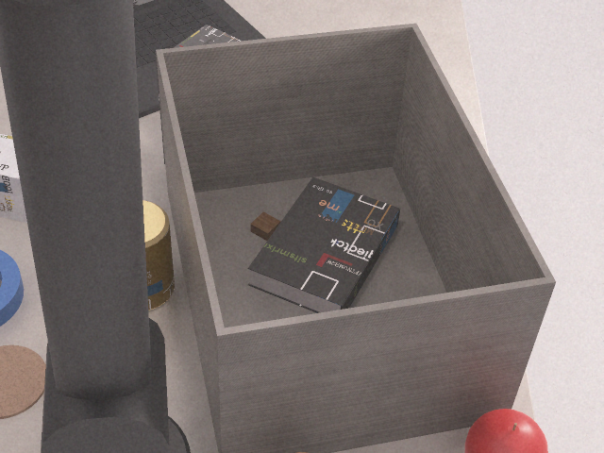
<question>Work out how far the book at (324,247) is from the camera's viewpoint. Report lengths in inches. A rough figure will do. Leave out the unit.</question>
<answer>44</answer>
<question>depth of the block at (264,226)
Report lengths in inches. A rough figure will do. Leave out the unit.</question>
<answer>46</answer>
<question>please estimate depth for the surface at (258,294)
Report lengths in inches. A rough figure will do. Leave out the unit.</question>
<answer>44</answer>
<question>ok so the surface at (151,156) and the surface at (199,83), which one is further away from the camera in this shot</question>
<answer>surface at (151,156)</answer>
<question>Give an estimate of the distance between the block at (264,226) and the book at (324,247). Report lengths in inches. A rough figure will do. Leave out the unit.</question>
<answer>3</answer>
